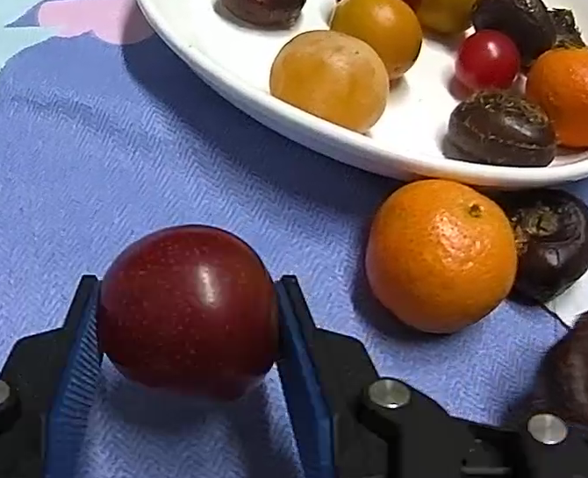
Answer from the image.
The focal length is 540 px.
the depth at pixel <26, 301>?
14.6cm.

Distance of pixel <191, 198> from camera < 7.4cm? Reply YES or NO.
NO

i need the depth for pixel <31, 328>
The depth is 14.1cm.

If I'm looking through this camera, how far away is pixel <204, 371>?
Its depth is about 9.8cm.

